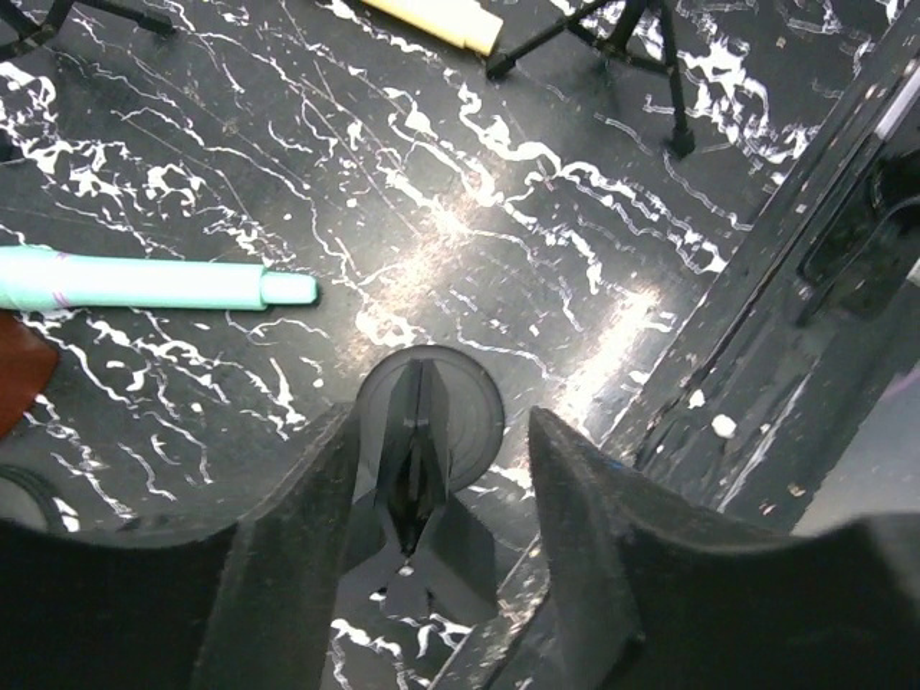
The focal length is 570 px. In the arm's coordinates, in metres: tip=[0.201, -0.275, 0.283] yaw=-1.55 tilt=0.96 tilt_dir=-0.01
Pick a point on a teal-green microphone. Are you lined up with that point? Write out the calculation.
Teal-green microphone: pixel (39, 279)
Where the gripper would land if it went straight down: (442, 418)
Error right in the image ≈ -0.264 m
Error up in the image ≈ 0.083 m
Image right, in the arm's axes = (cos(yaw), sin(yaw)) = (cos(-1.55), sin(-1.55)) = (0.021, -1.000)
Image up, in the arm's axes = (-sin(yaw), cos(yaw)) = (1.000, 0.021)
Move = error right × image right + error up × image up = -0.264 × (0.021, -1.000) + 0.083 × (1.000, 0.021) = (0.077, 0.266) m
Target = tip + move = (0.201, -0.275) + (0.077, 0.266) = (0.278, -0.009) m
Length of the move = √(0.077² + 0.266²) = 0.277 m
Lined up (within 0.02 m)? 0.277 ≥ 0.02, so no
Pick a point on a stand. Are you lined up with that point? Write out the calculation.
Stand: pixel (611, 46)
Where the gripper would land if it went straight down: (442, 418)
Error right in the image ≈ 0.129 m
Error up in the image ≈ 0.263 m
Image right, in the arm's axes = (cos(yaw), sin(yaw)) = (cos(-1.55), sin(-1.55)) = (0.021, -1.000)
Image up, in the arm's axes = (-sin(yaw), cos(yaw)) = (1.000, 0.021)
Move = error right × image right + error up × image up = 0.129 × (0.021, -1.000) + 0.263 × (1.000, 0.021) = (0.266, -0.123) m
Target = tip + move = (0.201, -0.275) + (0.266, -0.123) = (0.467, -0.398) m
Length of the move = √(0.266² + (-0.123)²) = 0.293 m
Lined up (within 0.02 m)? 0.293 ≥ 0.02, so no
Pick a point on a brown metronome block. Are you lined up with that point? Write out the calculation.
Brown metronome block: pixel (26, 360)
Where the gripper would land if it went straight down: (442, 418)
Error right in the image ≈ -0.280 m
Error up in the image ≈ 0.030 m
Image right, in the arm's axes = (cos(yaw), sin(yaw)) = (cos(-1.55), sin(-1.55)) = (0.021, -1.000)
Image up, in the arm's axes = (-sin(yaw), cos(yaw)) = (1.000, 0.021)
Move = error right × image right + error up × image up = -0.280 × (0.021, -1.000) + 0.030 × (1.000, 0.021) = (0.024, 0.281) m
Target = tip + move = (0.201, -0.275) + (0.024, 0.281) = (0.225, 0.006) m
Length of the move = √(0.024² + 0.281²) = 0.282 m
Lined up (within 0.02 m)? 0.282 ≥ 0.02, so no
